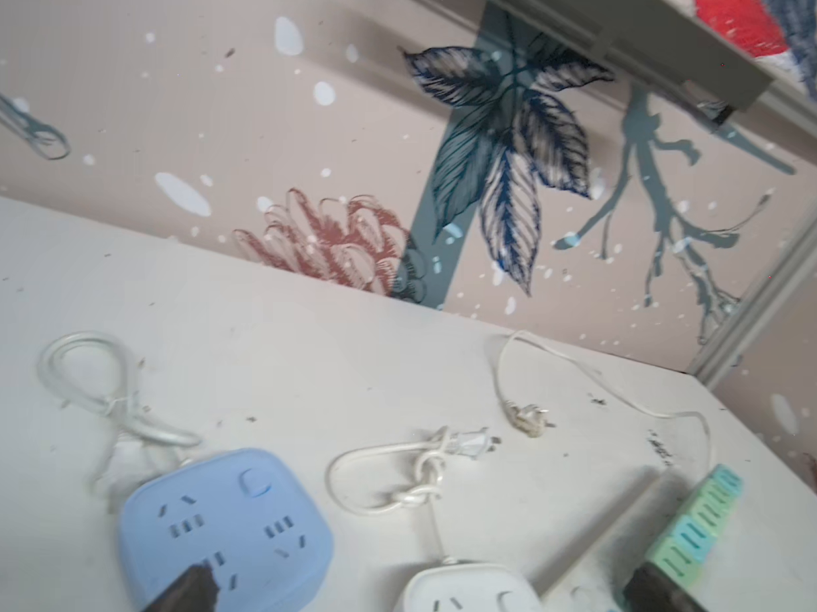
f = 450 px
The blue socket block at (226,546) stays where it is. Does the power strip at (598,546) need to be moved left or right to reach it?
left
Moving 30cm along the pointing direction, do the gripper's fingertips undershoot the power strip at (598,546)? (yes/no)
no
